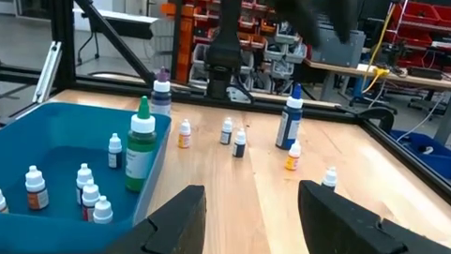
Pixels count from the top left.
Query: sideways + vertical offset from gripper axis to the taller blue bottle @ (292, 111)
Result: right 106 millimeters, then down 82 millimeters
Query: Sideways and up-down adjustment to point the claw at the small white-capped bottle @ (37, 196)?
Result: left 205 millimeters, then down 109 millimeters
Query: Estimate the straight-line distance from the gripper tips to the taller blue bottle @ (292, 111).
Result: 439 millimeters
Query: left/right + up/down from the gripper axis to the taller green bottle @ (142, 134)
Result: left 104 millimeters, then down 59 millimeters
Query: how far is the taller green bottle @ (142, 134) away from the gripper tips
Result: 258 millimeters
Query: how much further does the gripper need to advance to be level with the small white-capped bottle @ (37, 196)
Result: 178 millimeters
